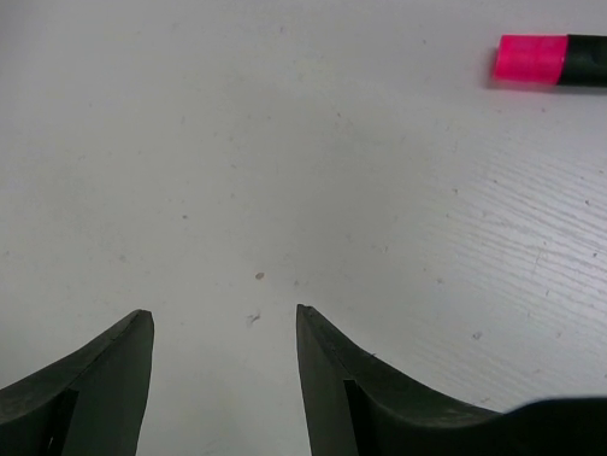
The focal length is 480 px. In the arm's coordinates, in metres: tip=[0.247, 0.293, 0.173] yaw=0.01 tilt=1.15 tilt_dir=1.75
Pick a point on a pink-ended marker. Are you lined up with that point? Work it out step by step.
Pink-ended marker: at (571, 59)
Where the gripper would land, going straight down: (322, 346)
Offset right in the picture ≈ 0.144 m
Offset up in the picture ≈ 0.141 m
Picture right, in the arm's axes = (cos(yaw), sin(yaw)) = (cos(0.01), sin(0.01)) = (1.000, 0.010)
Picture up, in the arm's axes = (-sin(yaw), cos(yaw)) = (-0.010, 1.000)
Move = offset right · picture right + offset up · picture up = 0.144 · (1.000, 0.010) + 0.141 · (-0.010, 1.000) = (0.143, 0.142) m
Goal = tip + move = (0.247, 0.293) + (0.143, 0.142) = (0.390, 0.435) m
Length of the move = √(0.143² + 0.142²) = 0.202 m
Lined up (within 0.02 m)? 0.202 ≥ 0.02, so no
